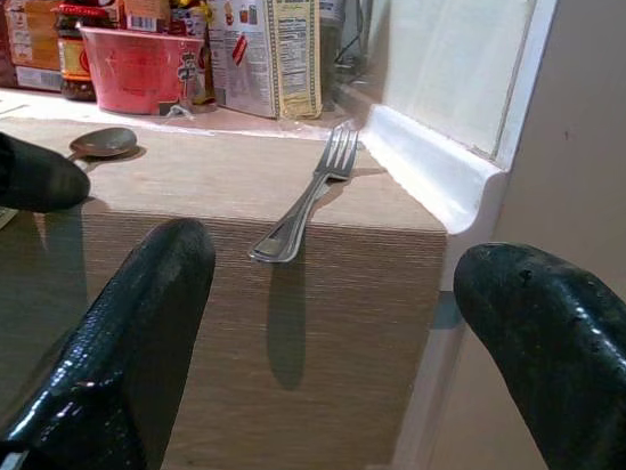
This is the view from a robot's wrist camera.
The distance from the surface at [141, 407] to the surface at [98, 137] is 31.8cm.
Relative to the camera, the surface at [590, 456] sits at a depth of 6.7cm.
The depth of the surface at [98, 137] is 33.3cm.
